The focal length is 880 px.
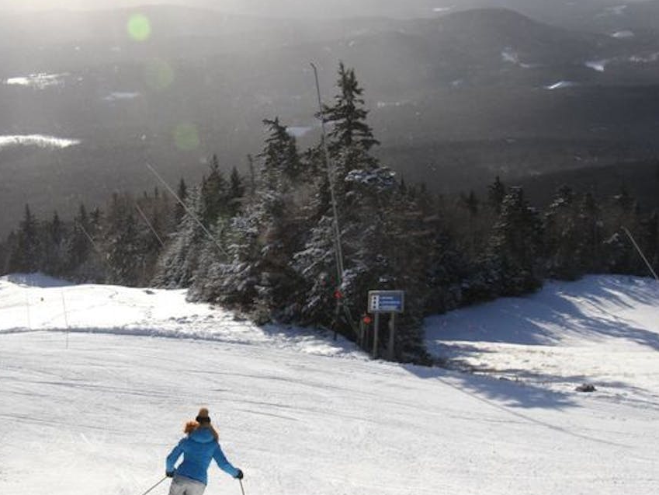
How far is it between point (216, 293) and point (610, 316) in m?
32.4

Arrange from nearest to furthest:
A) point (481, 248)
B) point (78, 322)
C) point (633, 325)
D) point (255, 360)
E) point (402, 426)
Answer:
point (402, 426) → point (255, 360) → point (78, 322) → point (633, 325) → point (481, 248)

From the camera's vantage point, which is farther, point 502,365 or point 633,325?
point 633,325

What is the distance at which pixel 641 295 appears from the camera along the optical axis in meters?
64.8

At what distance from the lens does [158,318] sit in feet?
105

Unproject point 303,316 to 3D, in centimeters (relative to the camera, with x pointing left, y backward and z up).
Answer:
(96, -3278, -256)

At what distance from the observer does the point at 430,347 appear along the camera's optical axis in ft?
125

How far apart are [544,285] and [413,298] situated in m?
37.6

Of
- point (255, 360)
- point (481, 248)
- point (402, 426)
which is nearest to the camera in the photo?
point (402, 426)

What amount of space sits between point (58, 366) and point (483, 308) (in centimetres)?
4161

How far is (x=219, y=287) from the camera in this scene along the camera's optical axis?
3629 centimetres

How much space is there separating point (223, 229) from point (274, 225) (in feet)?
62.6

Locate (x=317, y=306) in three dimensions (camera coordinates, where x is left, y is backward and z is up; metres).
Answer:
(0.47, -32.36, -2.16)

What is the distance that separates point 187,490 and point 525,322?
49.1 meters

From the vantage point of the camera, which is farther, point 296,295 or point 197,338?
point 296,295

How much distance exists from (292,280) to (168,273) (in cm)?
2726

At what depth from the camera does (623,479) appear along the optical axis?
606 inches

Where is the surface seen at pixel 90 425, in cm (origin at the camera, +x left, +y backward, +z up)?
(498, -1806, -371)

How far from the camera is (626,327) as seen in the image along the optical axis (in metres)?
56.2

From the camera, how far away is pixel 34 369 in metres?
22.3

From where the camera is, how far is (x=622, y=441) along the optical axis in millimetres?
18465

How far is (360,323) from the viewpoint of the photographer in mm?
31552

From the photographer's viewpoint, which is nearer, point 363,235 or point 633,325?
point 363,235
